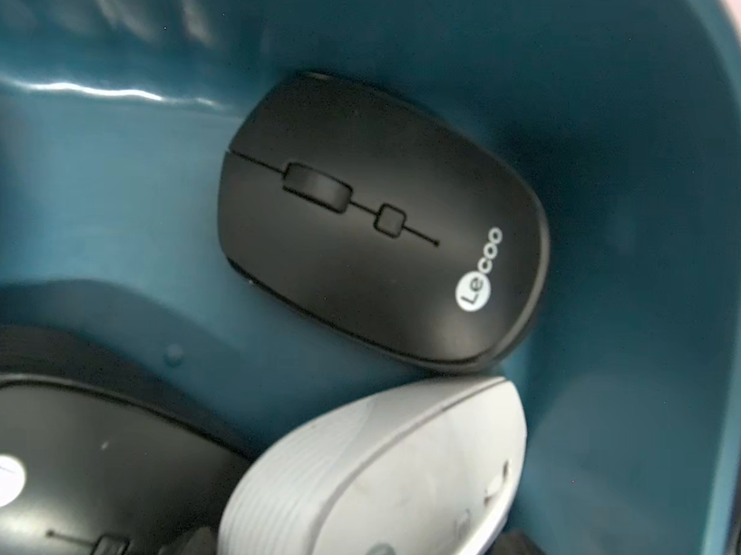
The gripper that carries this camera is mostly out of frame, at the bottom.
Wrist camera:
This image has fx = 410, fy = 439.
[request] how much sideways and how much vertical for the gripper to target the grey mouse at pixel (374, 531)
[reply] right: 3 mm / up: 11 mm
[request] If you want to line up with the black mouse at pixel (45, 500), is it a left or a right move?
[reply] left
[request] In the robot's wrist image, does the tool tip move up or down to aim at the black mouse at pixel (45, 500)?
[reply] up
